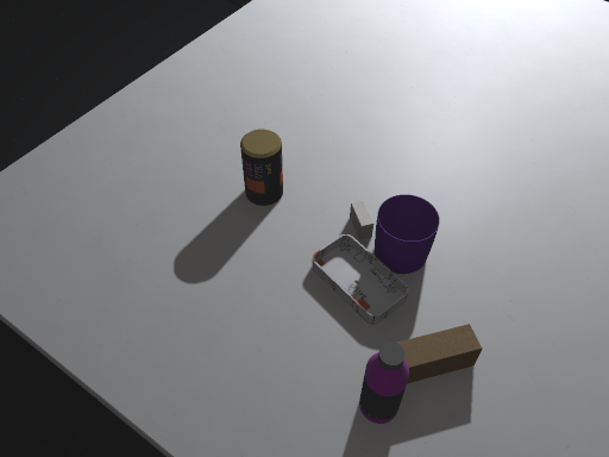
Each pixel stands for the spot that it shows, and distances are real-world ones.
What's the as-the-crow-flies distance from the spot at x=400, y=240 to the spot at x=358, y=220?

108 mm.

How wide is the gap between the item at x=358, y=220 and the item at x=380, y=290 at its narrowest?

18 mm.

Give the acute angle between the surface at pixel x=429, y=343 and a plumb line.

90°.

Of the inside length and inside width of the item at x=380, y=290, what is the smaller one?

75 mm.

